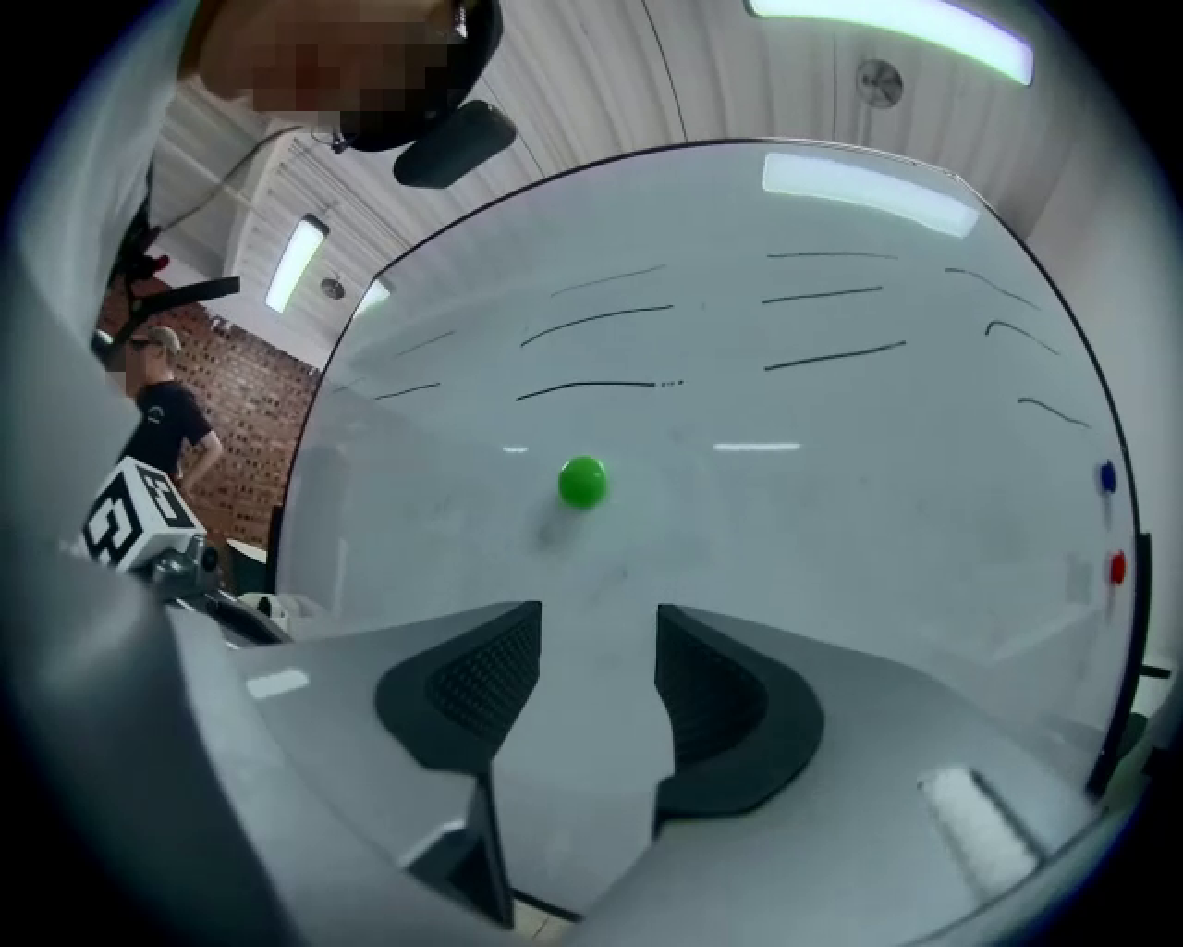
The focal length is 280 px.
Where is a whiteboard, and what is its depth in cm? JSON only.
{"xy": [834, 498], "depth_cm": 10.6}
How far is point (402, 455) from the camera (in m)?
0.224
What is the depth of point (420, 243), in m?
0.433
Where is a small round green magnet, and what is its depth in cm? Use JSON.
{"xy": [581, 483], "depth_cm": 14.0}
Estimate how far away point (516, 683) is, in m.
0.077
